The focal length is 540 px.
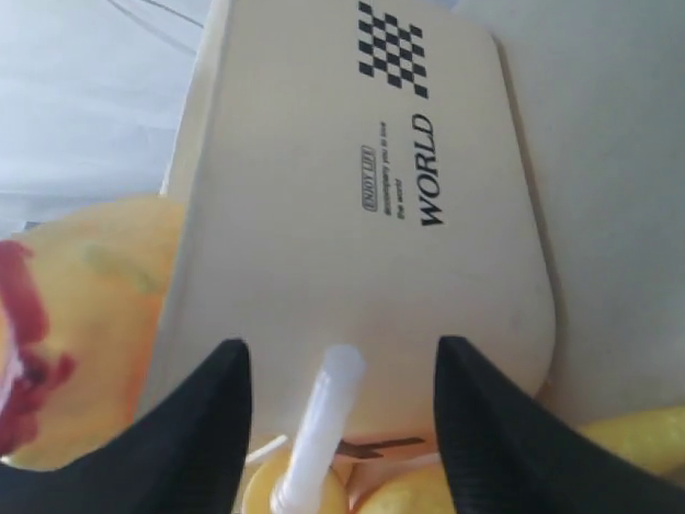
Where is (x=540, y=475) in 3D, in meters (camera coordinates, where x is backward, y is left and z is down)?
(-0.068, -0.024, 0.027)

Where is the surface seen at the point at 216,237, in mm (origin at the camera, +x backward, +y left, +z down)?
(-149, 35, -5)

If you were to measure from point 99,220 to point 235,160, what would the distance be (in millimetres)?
42

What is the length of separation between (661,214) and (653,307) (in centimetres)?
3.0

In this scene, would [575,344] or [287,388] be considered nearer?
[287,388]

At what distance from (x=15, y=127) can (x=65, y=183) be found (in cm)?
12.5

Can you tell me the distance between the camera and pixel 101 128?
0.619 metres

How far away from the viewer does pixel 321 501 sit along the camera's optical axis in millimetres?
192

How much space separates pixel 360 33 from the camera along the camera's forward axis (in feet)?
0.730

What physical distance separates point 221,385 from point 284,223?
74mm

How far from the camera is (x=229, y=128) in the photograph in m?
0.166

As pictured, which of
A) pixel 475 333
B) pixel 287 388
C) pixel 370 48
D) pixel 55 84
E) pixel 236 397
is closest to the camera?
pixel 236 397

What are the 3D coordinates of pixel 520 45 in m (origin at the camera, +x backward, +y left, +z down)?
(-0.264, -0.088, -0.105)

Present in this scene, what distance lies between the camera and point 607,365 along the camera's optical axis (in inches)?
7.32

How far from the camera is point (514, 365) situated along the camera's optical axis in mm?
194

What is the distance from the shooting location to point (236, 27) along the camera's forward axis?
18.7cm

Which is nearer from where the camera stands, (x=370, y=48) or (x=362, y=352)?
(x=362, y=352)

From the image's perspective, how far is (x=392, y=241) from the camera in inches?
7.10

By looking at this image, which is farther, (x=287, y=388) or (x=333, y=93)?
(x=333, y=93)

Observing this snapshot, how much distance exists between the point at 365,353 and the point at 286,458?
0.213 ft

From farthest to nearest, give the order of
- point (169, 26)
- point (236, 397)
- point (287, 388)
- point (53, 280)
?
point (169, 26) > point (287, 388) > point (53, 280) > point (236, 397)

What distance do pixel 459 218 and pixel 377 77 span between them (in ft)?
0.219

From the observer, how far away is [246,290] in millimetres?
150
